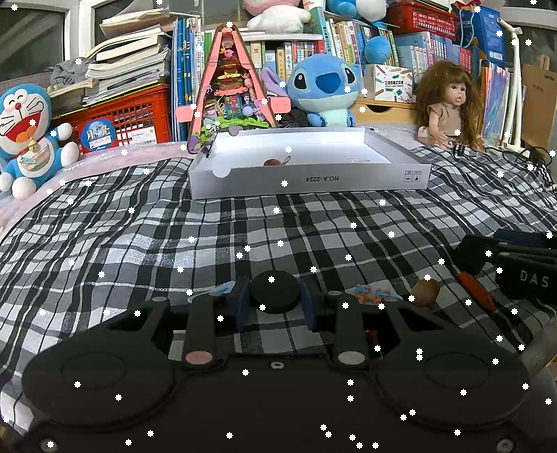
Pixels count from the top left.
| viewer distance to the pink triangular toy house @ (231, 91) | 0.44 m. |
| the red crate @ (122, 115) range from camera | 0.48 m. |
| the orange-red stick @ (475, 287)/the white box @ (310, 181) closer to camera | The orange-red stick. |
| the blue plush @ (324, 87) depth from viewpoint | 0.44 m. |
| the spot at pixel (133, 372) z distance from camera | 0.05 m. |
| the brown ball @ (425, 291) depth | 0.15 m. |
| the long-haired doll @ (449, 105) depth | 0.48 m. |
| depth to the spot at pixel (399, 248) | 0.20 m. |
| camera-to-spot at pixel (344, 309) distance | 0.09 m. |
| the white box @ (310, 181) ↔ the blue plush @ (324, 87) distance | 0.26 m. |
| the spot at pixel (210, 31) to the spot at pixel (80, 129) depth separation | 0.13 m. |
